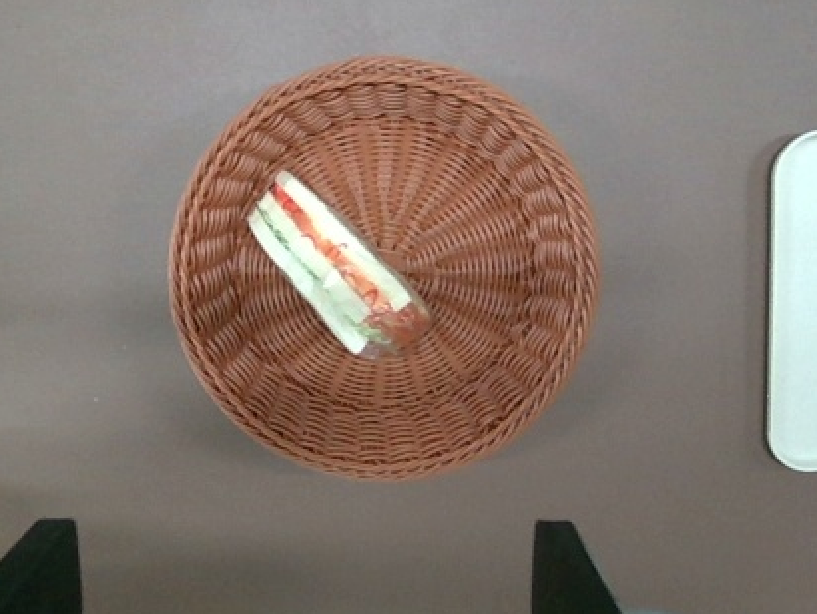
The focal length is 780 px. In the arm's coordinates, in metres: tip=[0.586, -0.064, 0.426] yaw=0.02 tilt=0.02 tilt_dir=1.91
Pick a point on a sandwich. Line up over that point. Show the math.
Sandwich: at (335, 268)
Spot straight below the gripper: (350, 294)
Gap right in the image ≈ -0.009 m
Gap up in the image ≈ 0.014 m
Image right, in the arm's axes = (cos(yaw), sin(yaw)) = (cos(0.02), sin(0.02)) = (1.000, 0.020)
Image up, in the arm's axes = (-sin(yaw), cos(yaw)) = (-0.020, 1.000)
Move = gap right × image right + gap up × image up = -0.009 × (1.000, 0.020) + 0.014 × (-0.020, 1.000) = (-0.009, 0.014) m
New position = tip + move = (0.586, -0.064) + (-0.009, 0.014) = (0.577, -0.050) m
Distance to move = √((-0.009)² + 0.014²) = 0.017 m
Lined up before moving (within 0.02 m)? 0.017 < 0.02, so yes
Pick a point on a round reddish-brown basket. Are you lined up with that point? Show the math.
Round reddish-brown basket: at (495, 186)
Spot straight below the gripper: (350, 294)
Gap right in the image ≈ 0.103 m
Gap up in the image ≈ 0.062 m
Image right, in the arm's axes = (cos(yaw), sin(yaw)) = (cos(0.02), sin(0.02)) = (1.000, 0.020)
Image up, in the arm's axes = (-sin(yaw), cos(yaw)) = (-0.020, 1.000)
Move = gap right × image right + gap up × image up = 0.103 × (1.000, 0.020) + 0.062 × (-0.020, 1.000) = (0.102, 0.064) m
New position = tip + move = (0.586, -0.064) + (0.102, 0.064) = (0.688, 0.000) m
Distance to move = √(0.102² + 0.064²) = 0.120 m
Lined up (within 0.02 m)? 0.120 ≥ 0.02, so no
